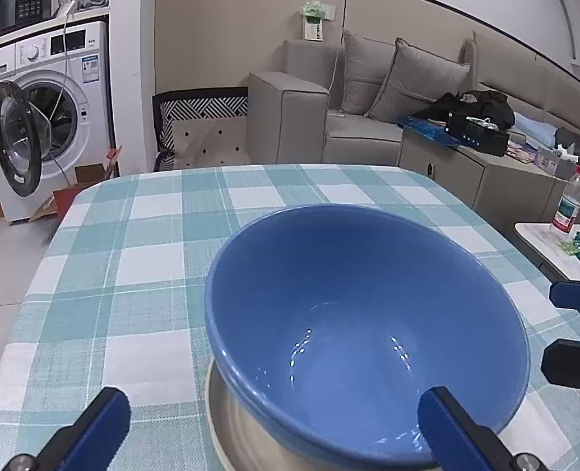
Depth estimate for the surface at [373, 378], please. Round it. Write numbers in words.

nineteen centimetres

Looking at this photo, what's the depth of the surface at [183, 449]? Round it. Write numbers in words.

eighteen centimetres

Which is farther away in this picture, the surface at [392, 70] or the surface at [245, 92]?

the surface at [245, 92]

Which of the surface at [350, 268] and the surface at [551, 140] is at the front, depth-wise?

the surface at [350, 268]

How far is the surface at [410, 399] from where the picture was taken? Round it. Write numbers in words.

eighteen centimetres

